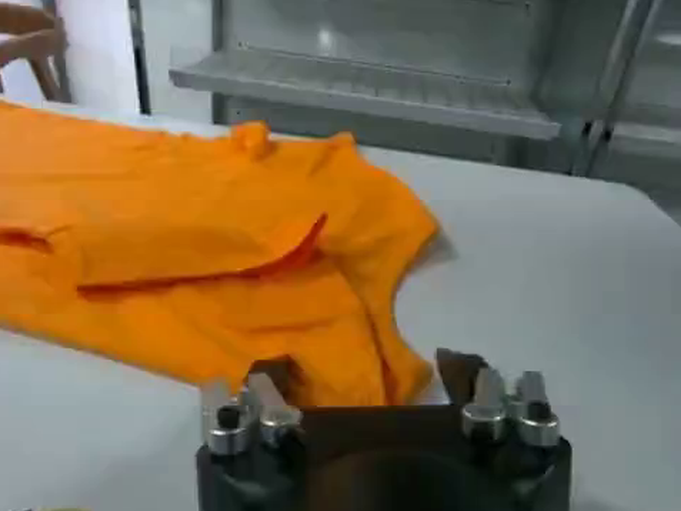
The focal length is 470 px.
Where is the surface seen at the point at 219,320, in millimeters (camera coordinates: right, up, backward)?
(-65, -35, -256)

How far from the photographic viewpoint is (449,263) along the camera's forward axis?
0.34m

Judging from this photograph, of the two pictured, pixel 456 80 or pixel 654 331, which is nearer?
pixel 654 331

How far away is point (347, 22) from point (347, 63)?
10.9cm

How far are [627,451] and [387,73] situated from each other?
4.157ft

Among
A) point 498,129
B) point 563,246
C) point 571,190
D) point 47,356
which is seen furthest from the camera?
point 498,129

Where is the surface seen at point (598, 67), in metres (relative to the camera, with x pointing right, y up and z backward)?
(0.516, 0.373, -0.925)

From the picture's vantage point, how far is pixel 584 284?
0.34 metres

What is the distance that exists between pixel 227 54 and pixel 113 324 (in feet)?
4.15

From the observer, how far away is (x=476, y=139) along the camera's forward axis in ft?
4.63

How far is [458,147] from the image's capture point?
143.9 cm

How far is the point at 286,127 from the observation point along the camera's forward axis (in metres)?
1.50

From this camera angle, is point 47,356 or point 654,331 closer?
point 47,356

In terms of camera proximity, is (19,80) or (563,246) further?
(19,80)

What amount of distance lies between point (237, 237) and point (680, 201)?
1444 millimetres

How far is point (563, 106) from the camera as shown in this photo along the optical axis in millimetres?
1092

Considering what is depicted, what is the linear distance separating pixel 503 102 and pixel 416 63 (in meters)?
0.32

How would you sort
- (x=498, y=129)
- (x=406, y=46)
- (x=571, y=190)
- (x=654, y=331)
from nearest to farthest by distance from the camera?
(x=654, y=331) < (x=571, y=190) < (x=498, y=129) < (x=406, y=46)

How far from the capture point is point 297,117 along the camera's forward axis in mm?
1470

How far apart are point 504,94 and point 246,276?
1.20 m

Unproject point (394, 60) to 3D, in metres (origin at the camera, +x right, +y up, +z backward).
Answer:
(0.159, 0.565, -1.379)

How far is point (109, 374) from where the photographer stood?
220 mm

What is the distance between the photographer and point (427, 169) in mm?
514
